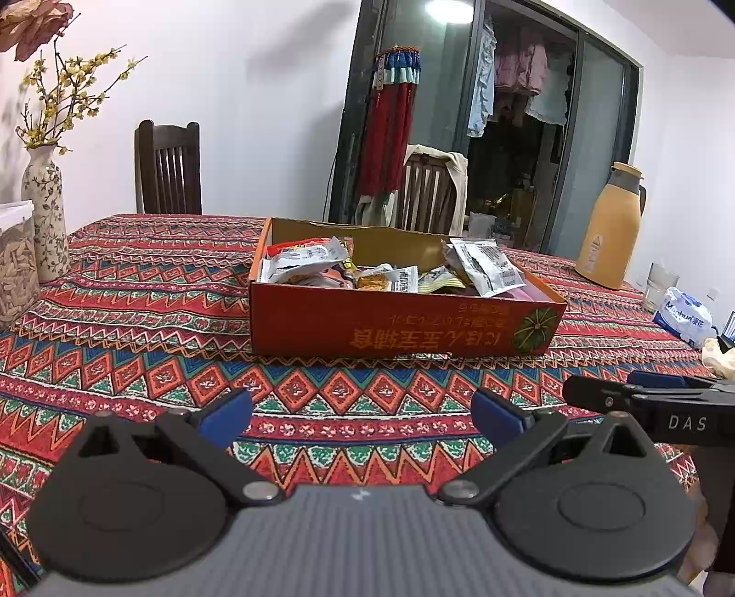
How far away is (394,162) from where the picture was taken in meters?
1.53

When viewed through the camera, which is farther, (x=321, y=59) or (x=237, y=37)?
(x=321, y=59)

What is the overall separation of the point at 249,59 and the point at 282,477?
2.06 meters

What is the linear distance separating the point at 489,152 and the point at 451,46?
1.94m

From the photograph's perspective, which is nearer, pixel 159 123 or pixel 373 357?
pixel 373 357

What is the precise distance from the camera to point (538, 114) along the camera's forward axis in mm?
2533

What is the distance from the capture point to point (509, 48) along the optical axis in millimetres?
2224

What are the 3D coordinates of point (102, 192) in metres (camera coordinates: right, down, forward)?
(-0.596, -0.263, 0.586)

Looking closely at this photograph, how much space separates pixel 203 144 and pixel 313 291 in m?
1.29

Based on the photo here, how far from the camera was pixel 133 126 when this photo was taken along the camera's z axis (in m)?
0.64

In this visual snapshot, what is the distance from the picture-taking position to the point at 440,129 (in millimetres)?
1996

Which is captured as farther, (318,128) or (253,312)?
(318,128)

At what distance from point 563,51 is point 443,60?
1.49m

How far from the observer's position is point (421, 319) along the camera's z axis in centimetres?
30.3

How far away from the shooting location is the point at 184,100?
90.5 centimetres

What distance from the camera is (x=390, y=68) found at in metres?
1.32

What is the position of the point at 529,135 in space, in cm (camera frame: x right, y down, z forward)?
(201.2, -207.1, 341.5)

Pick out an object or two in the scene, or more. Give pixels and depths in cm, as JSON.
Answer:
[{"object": "counter", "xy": [138, 294], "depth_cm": 35.3}, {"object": "box", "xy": [391, 329], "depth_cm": 30.2}]
